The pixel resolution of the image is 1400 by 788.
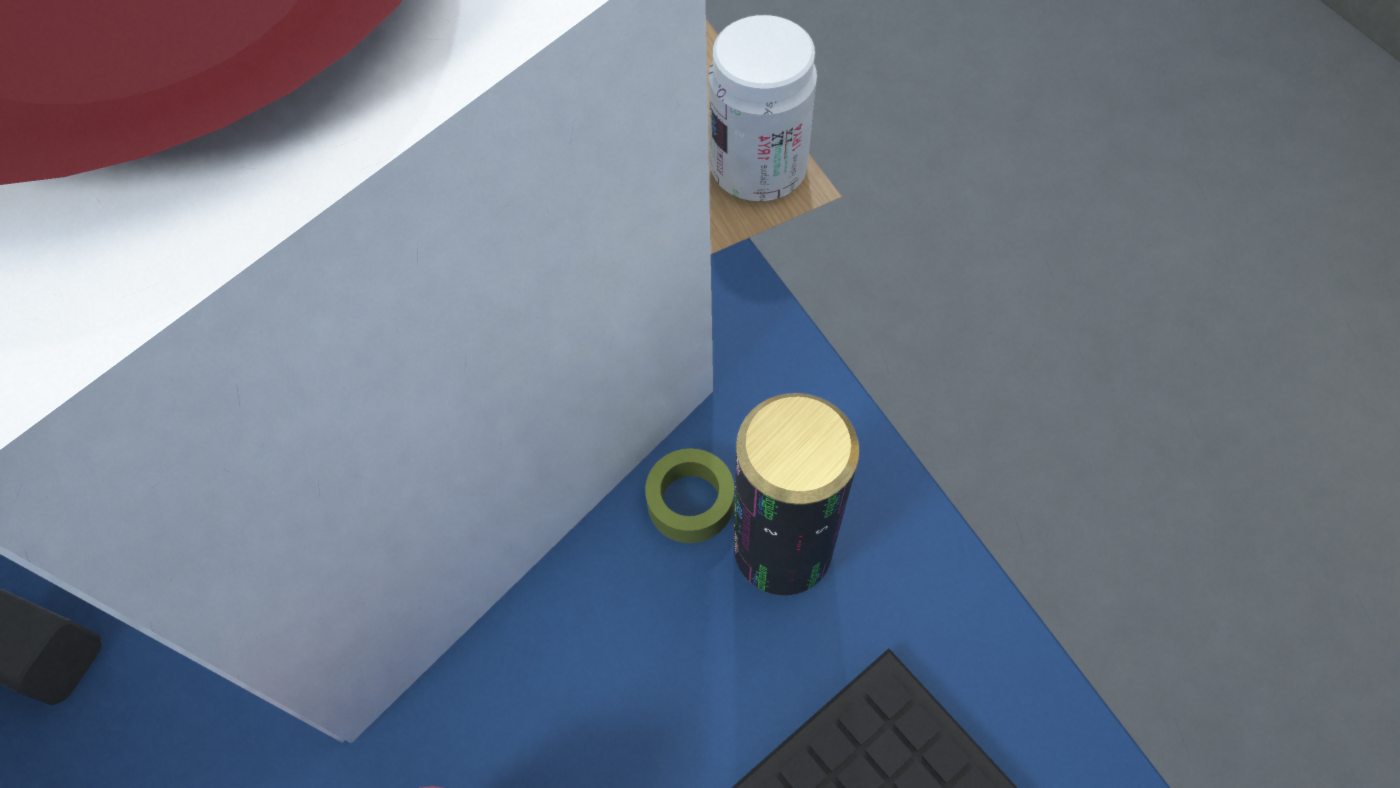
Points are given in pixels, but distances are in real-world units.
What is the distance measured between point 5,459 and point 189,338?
51 millimetres

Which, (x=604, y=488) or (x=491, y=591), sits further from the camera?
(x=604, y=488)

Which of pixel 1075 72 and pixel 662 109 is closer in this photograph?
pixel 662 109

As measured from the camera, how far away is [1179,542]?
1.343m

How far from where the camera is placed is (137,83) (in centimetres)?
29.8

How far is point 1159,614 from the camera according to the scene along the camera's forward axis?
1.298m

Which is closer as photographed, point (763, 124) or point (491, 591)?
point (491, 591)

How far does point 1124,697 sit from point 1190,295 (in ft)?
2.058

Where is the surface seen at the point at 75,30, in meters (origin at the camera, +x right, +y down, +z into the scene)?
(-0.189, -0.110, 0.309)

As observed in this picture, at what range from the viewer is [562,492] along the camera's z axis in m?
0.523

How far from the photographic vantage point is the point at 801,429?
441 millimetres

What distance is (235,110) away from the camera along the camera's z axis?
265 millimetres

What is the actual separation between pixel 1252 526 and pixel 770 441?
1162mm

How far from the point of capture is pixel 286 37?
300 millimetres

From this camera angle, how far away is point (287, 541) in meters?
0.361

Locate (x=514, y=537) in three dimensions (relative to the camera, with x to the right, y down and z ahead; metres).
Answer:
(-0.093, 0.072, 0.511)

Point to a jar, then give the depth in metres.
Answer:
(761, 107), 0.594 metres

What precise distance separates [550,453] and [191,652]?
0.177m
